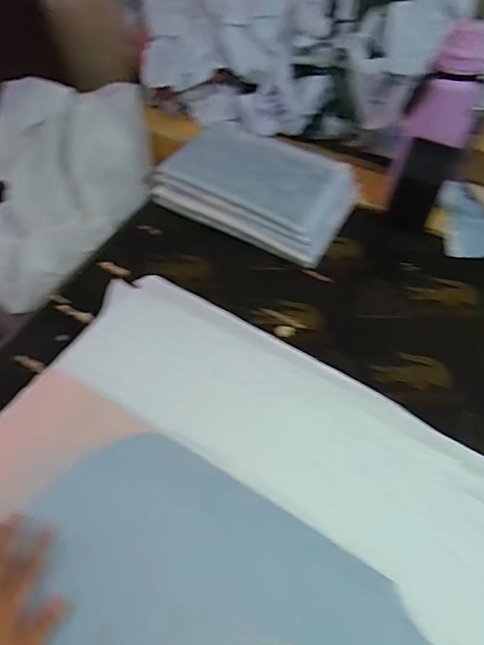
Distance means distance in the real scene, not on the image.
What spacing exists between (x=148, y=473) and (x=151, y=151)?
66.3 cm

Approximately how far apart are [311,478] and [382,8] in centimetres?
75.1

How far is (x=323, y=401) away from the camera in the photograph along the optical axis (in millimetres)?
606

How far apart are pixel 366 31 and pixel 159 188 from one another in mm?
435

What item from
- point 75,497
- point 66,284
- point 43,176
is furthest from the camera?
point 43,176

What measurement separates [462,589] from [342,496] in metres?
0.154

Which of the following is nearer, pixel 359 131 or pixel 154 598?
pixel 154 598

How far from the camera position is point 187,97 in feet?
3.254

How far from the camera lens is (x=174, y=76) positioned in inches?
36.62

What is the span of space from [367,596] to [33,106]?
89.2 centimetres

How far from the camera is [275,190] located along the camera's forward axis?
81.0cm

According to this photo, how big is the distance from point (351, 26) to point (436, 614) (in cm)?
85.9

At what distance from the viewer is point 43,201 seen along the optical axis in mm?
838

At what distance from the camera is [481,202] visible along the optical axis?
79.4 cm

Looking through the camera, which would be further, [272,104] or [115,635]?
[272,104]

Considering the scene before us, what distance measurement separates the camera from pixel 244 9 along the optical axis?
2.841 ft

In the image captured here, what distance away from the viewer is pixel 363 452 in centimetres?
57.7

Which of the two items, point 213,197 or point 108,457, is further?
point 213,197

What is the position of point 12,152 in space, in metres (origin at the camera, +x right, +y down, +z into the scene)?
(-0.402, -0.298, 0.829)

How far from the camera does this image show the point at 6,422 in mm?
592

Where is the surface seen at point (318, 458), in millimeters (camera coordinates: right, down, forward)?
(95, 169, 587)

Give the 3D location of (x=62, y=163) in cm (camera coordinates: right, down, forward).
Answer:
(-32.4, -28.8, 85.5)

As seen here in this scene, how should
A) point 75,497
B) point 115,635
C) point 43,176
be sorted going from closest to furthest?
point 115,635
point 75,497
point 43,176
